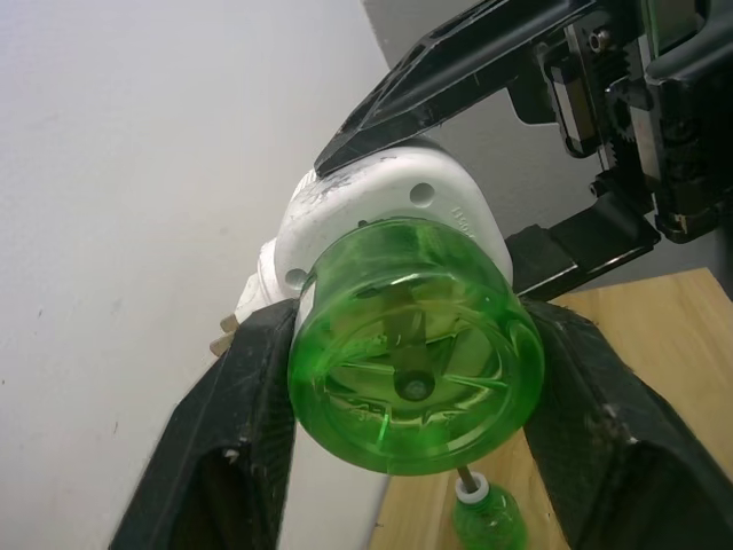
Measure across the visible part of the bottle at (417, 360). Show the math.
Actual size ≈ 4.7 cm
Endpoints: (394, 474), (445, 225)
Size in the image = √((445 - 394)² + (474 - 225)²) = 254 px
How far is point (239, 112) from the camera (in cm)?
35.3
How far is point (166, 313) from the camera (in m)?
0.250
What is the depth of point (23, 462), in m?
0.177
